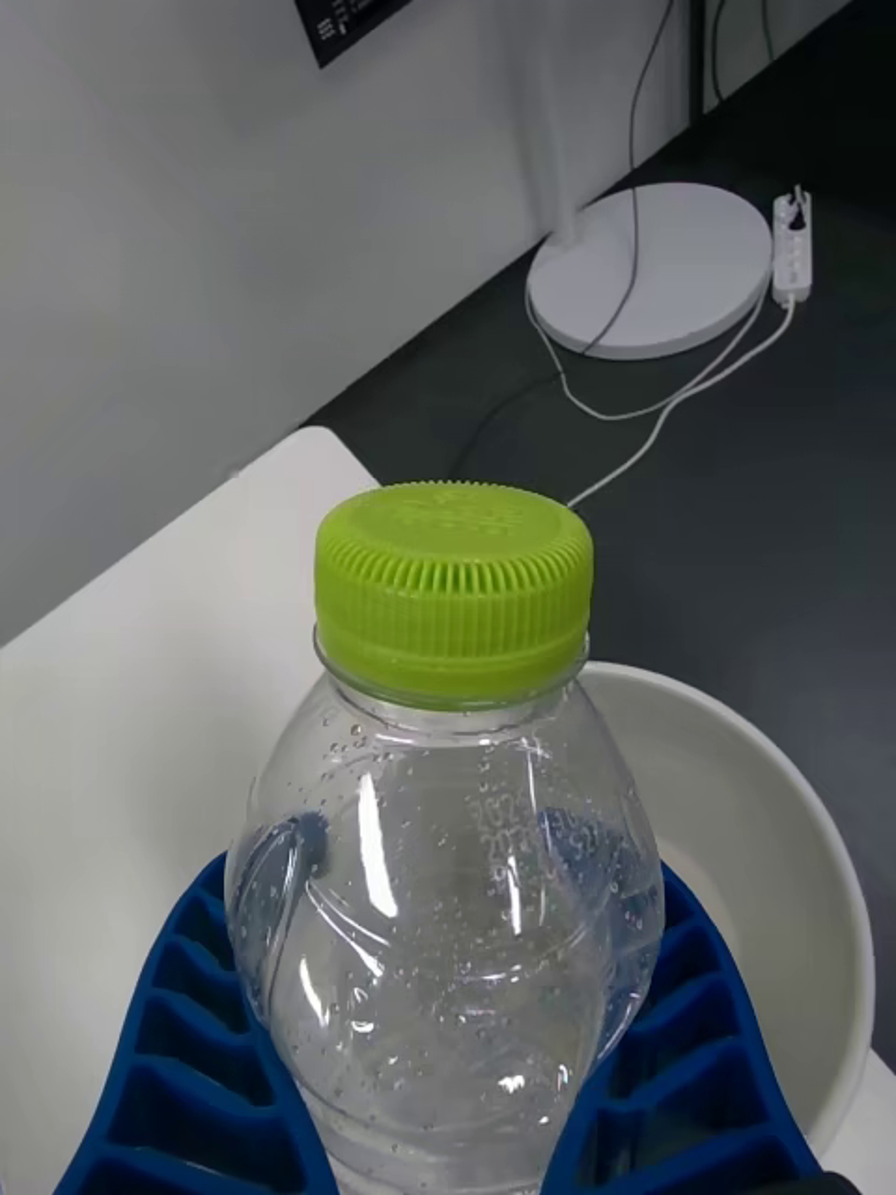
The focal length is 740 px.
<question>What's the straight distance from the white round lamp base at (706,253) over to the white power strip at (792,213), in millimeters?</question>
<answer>213 millimetres</answer>
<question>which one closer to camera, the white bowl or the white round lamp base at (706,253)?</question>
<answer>The white bowl</answer>
